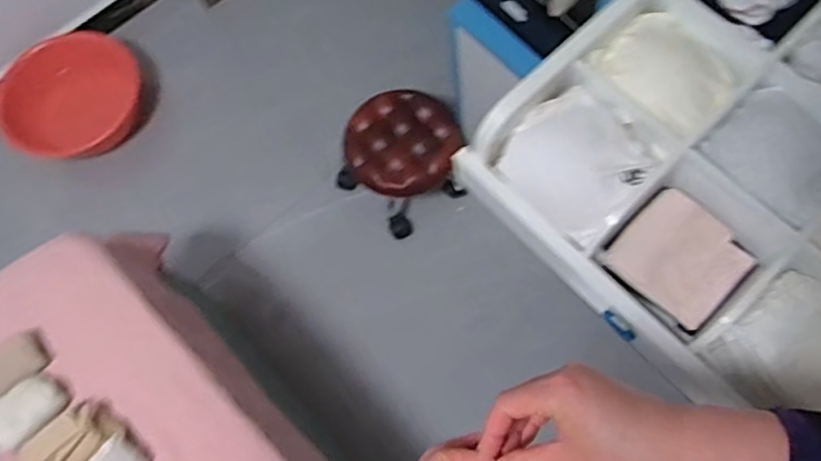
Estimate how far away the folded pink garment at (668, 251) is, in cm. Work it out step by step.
Edges: (633, 218), (726, 299)
True size ≈ 12.3 cm
Apparent size = √((726 − 633)² + (299 − 218)²) = 123 px
Focal length ≈ 620 px
Depth = focal length × true size ÷ apparent size = 620 × 12.3 ÷ 123 = 62.0 cm
